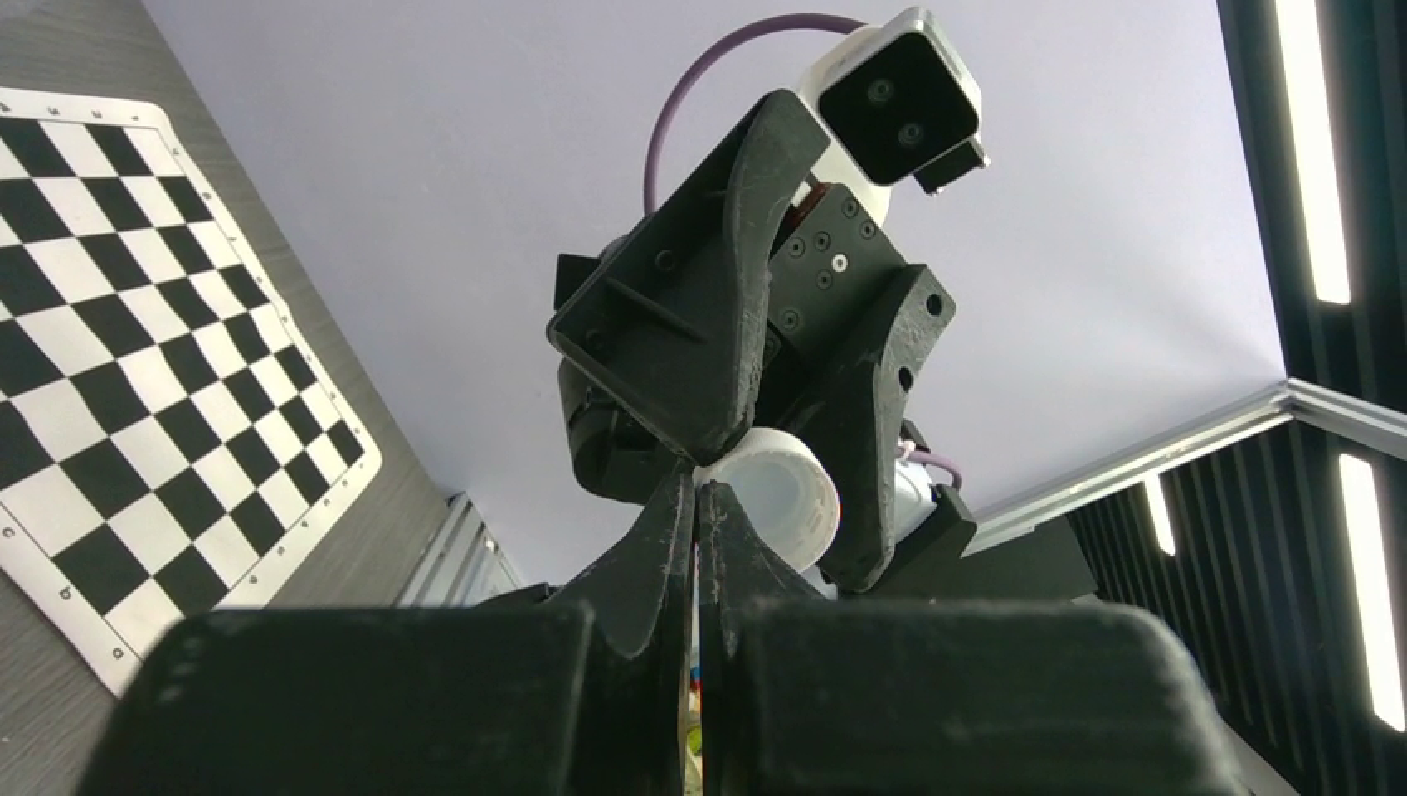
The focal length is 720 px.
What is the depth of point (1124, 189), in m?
0.77
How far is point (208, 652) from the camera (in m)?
0.03
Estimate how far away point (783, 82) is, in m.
0.69
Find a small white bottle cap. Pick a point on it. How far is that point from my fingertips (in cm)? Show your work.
Where the fingertips would meet: at (688, 488), depth ≈ 14.9 cm
Small white bottle cap: at (769, 468), depth ≈ 14.2 cm
Forward = object depth - fingertip depth = 14.2 - 14.9 = -0.7 cm
Right of the fingertips ≈ 1.6 cm
Down from the fingertips ≈ -0.5 cm
Distance = √(forward² + right² + down²) = √((-0.7)² + 1.6² + (-0.5)²) = 1.8 cm
